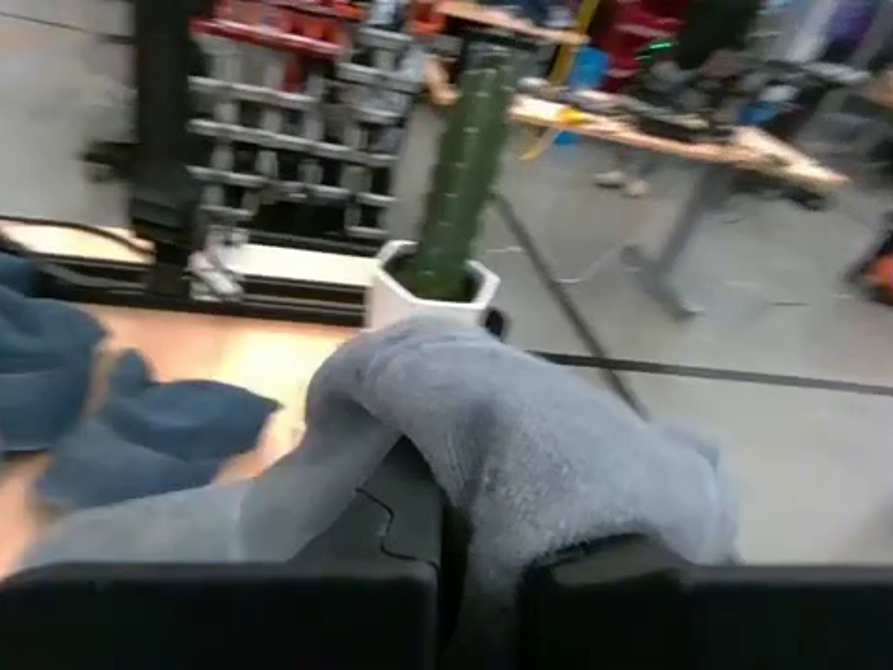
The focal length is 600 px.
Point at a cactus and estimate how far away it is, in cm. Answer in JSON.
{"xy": [432, 276], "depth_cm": 64.8}
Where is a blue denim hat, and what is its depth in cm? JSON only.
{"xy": [164, 434], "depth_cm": 54.5}
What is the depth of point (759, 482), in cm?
212.0
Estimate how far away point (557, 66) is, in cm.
294.9
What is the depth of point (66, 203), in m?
2.43
